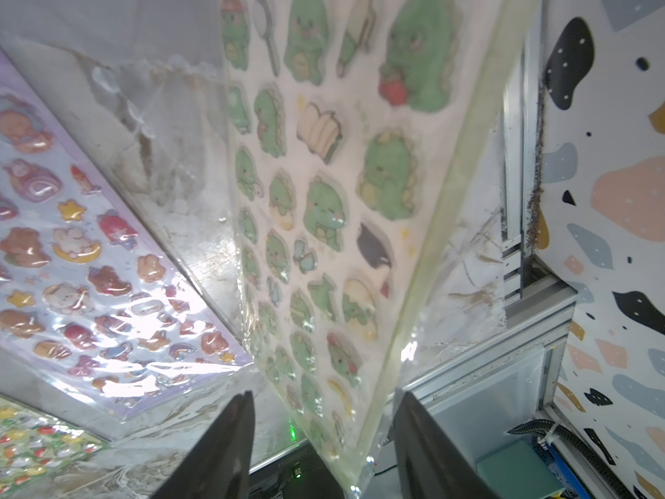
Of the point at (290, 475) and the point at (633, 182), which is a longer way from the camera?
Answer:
the point at (290, 475)
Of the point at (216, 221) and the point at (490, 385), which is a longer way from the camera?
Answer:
the point at (490, 385)
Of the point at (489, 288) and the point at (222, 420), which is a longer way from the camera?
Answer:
the point at (489, 288)
